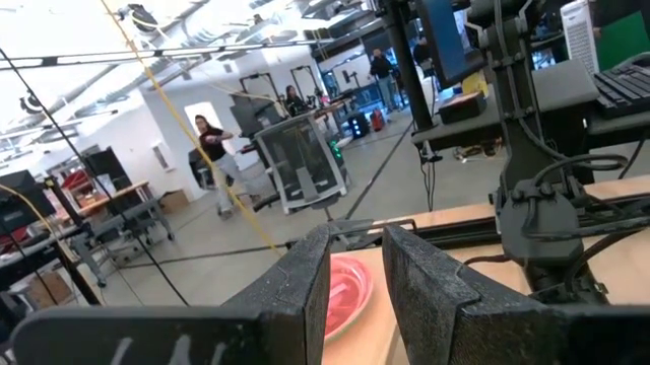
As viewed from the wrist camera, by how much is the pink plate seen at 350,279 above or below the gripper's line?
Down by 18cm.

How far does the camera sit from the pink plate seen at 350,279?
About 38cm.

